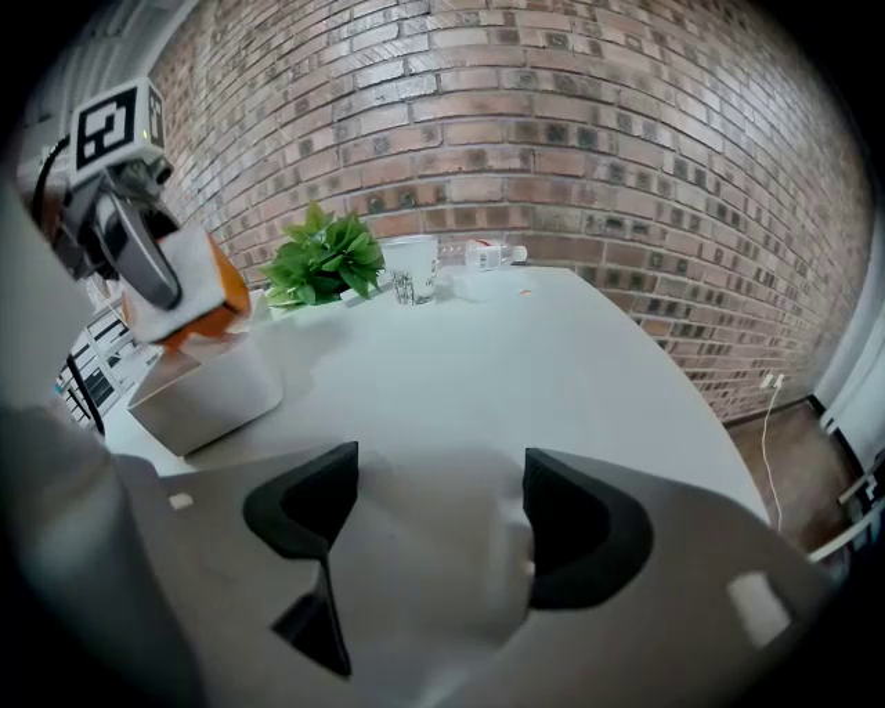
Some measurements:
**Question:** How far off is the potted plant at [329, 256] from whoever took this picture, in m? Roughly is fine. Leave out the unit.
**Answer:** 0.27

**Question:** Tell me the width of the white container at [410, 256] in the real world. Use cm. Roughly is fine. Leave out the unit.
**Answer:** 6

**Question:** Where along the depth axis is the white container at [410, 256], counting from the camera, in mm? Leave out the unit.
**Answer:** 226

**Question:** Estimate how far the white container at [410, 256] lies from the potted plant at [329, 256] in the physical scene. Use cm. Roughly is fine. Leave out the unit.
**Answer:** 14

